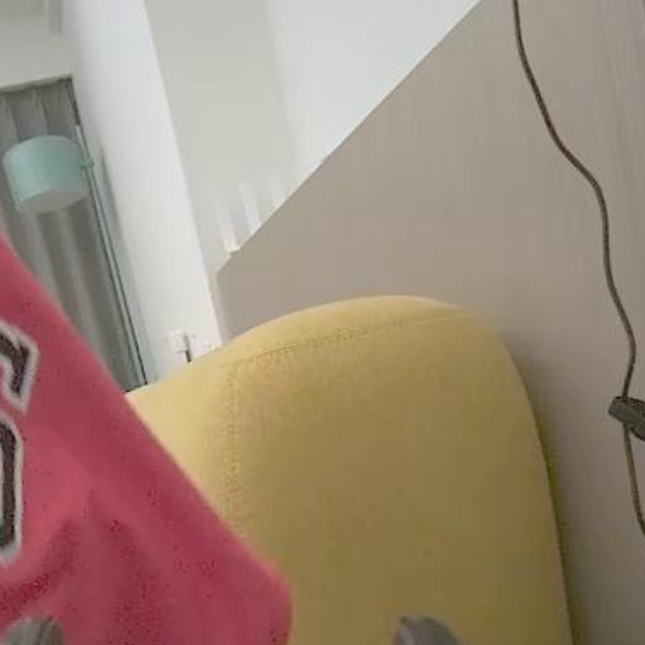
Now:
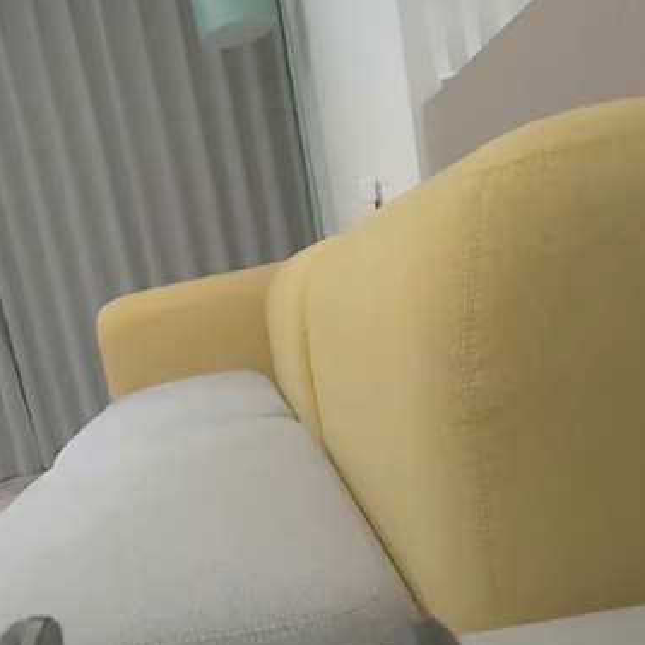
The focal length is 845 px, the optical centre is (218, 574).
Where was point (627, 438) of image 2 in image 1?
[369, 573]
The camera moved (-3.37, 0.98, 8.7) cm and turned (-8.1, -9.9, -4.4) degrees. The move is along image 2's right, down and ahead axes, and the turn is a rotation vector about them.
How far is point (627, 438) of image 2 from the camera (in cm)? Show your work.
In image 1: (369, 573)
Lens distortion: small
Corrected for the turn = (369, 573) rotated by (8.1, 9.9, 4.4) degrees = (533, 468)
Disparity in x = 533 - 627 = -94 px
Pixels from centre = 533 - 218 = 315 px
Depth = (focal length × move right - pixels from centre × move ahead) / disparity = (845 × (-3.37) - 315 × 8.7) / (-94) = (-2847.65 - 2740.5) / (-94) = -5588.15 / (-94) = 59.4 cm
